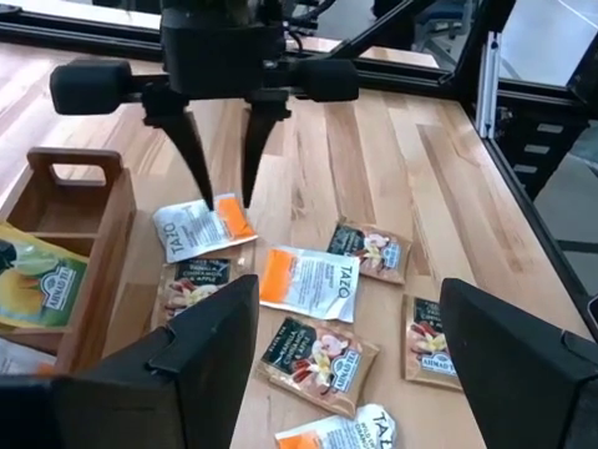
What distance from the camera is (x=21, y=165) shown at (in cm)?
41.6

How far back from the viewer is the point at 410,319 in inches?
12.96

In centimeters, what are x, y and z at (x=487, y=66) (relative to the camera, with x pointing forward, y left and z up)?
(57.3, -27.6, 23.0)

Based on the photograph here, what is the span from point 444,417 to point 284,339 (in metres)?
0.127

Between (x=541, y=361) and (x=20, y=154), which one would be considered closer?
(x=541, y=361)

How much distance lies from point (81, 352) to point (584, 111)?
2.587 ft

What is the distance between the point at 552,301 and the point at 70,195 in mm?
448

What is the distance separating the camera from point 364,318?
330 mm

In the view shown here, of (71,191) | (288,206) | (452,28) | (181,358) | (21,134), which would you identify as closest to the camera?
(181,358)

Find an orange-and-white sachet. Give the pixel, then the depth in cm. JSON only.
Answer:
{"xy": [206, 227], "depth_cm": 37.7}

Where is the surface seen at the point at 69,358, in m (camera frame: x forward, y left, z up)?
(0.235, 0.130, -0.076)

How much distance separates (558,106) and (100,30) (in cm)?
74.6

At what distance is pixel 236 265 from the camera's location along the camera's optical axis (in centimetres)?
35.5

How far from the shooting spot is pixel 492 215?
44.7 cm

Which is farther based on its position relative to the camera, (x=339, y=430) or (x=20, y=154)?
(x=20, y=154)

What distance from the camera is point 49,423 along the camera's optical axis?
1.42 inches

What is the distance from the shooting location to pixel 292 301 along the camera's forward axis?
330 millimetres

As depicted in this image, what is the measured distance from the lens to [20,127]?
1.505 feet
